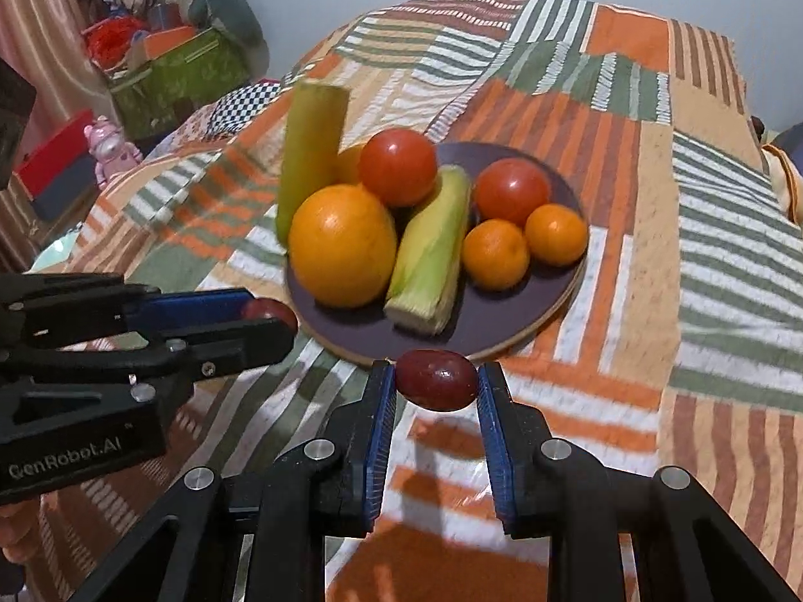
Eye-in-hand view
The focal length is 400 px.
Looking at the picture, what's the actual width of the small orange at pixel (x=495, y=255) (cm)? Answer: About 3.5 centimeters across.
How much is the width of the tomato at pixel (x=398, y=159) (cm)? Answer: 4.4 centimeters
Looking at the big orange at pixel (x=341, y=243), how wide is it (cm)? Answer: Close to 5.9 centimeters.
